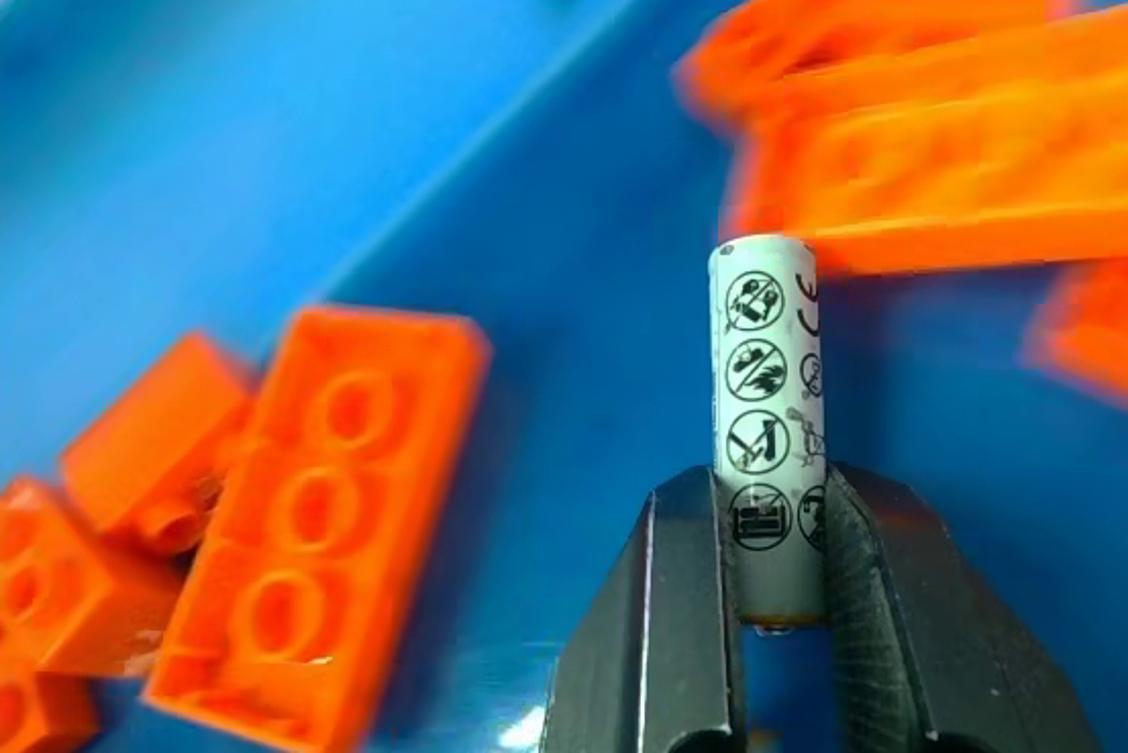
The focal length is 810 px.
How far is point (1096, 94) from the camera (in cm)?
9.6
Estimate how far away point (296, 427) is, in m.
0.115
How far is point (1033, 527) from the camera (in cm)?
9.7
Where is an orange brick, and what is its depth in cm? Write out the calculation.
Position in the image: (147, 466)
Edges: (97, 530), (247, 380)
Apparent size = sqrt((247 - 97)^2 + (530 - 380)^2) = 212 px
True size: about 3.1 cm
Depth = focal length * true size / apparent size = 810 * 3.1 / 212 = 11.8 cm
